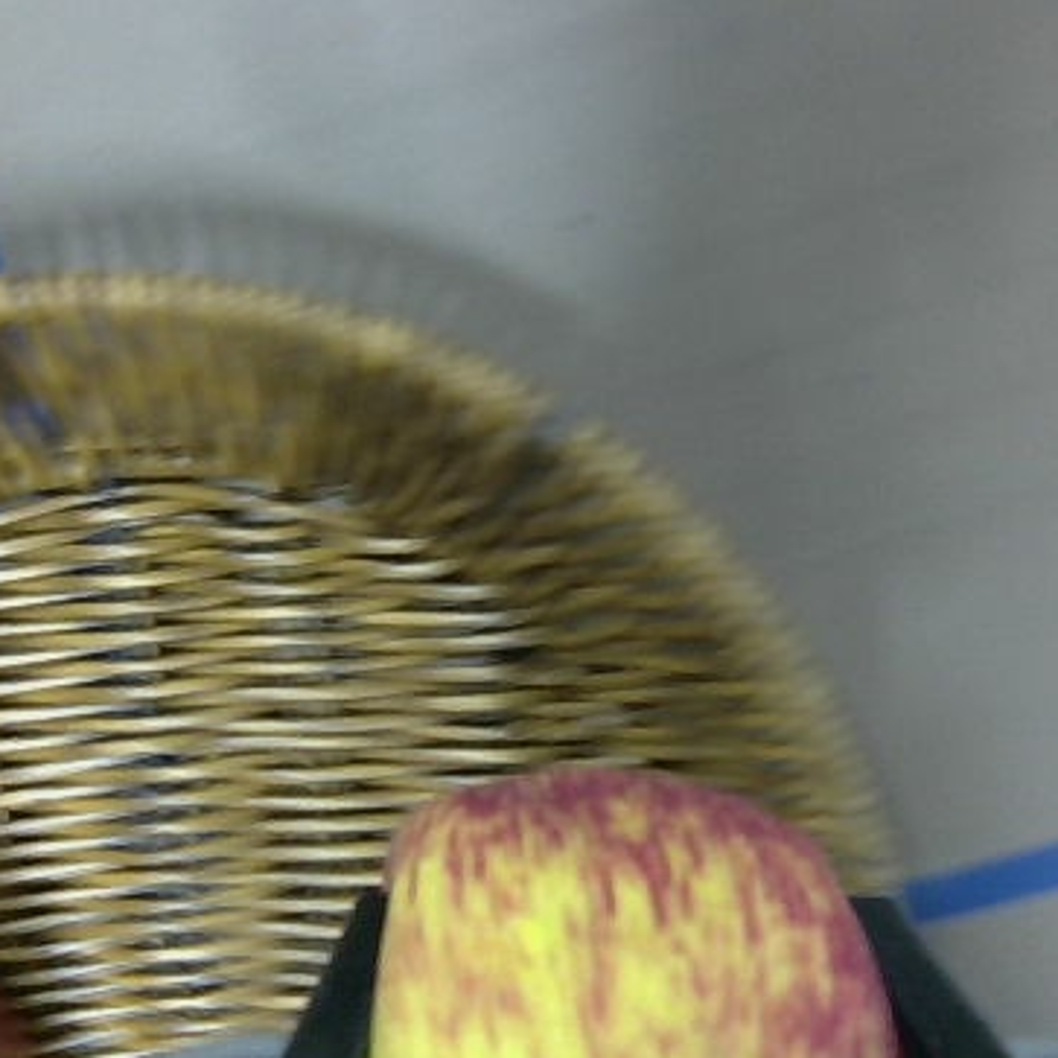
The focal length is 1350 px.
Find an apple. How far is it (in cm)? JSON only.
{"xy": [636, 1033], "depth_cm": 12.0}
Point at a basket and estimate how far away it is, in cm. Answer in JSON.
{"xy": [48, 625], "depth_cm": 24.0}
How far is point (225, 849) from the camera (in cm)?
25.0
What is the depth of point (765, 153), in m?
0.23
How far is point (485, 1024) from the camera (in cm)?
12.1
